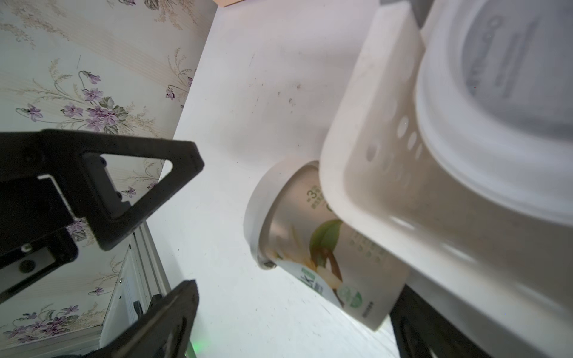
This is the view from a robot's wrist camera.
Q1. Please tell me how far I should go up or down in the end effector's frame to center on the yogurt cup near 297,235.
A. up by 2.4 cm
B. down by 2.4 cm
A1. A. up by 2.4 cm

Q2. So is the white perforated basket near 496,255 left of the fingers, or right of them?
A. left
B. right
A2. B. right

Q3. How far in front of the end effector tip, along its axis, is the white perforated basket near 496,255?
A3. 0.7 cm

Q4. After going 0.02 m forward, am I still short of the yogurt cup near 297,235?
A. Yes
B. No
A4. B. No

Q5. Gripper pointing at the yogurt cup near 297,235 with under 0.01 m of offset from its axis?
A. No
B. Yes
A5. A. No

